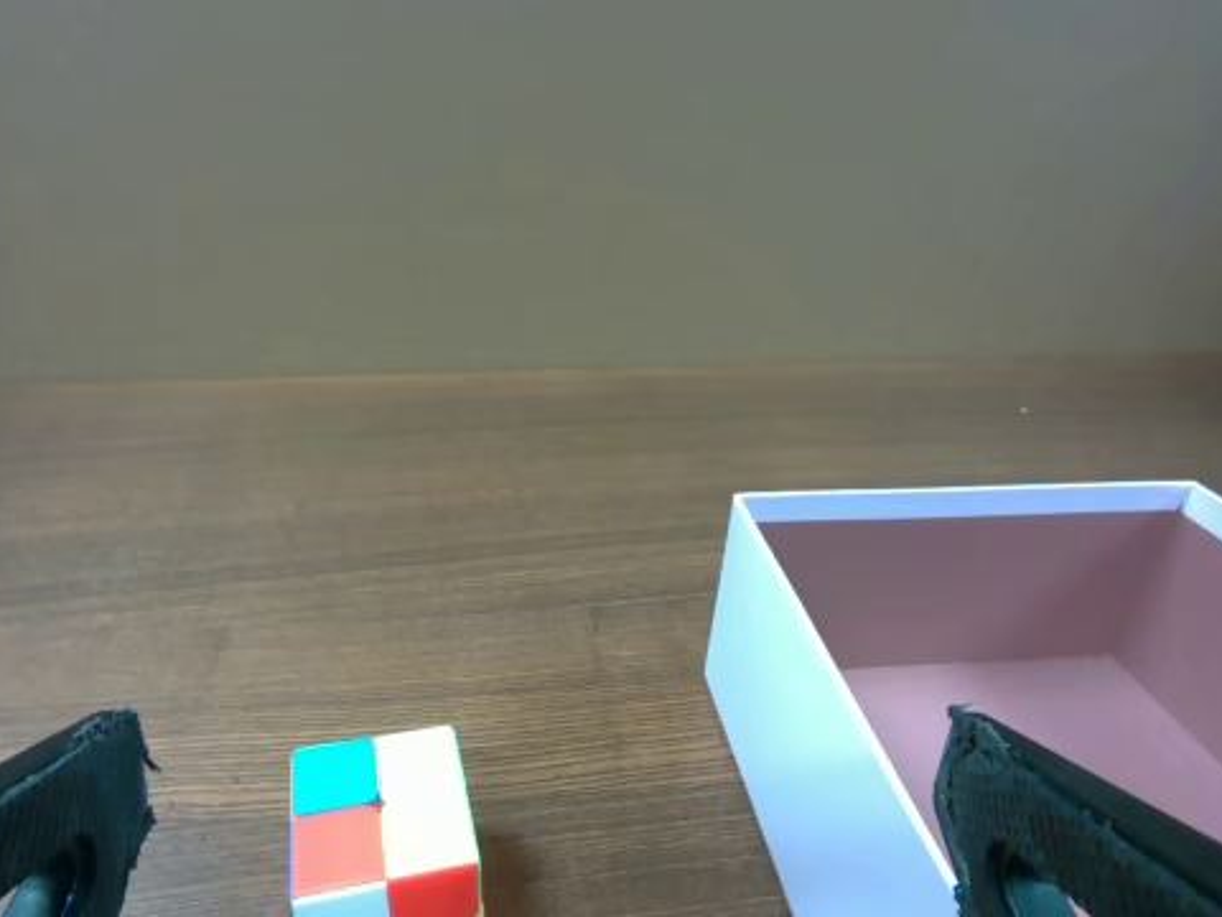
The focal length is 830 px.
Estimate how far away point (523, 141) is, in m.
0.55
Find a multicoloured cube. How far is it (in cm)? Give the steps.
Position in the image: (383, 836)
Opposite edges: (291, 821), (472, 821)
Size in pixels = 472 - 291 = 181 px
Actual size ≈ 5.0 cm
Depth = focal length × actual size / size in pixels = 830 × 5.0 / 181 = 22.9 cm
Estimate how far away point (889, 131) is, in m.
0.58
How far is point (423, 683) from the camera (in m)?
0.34
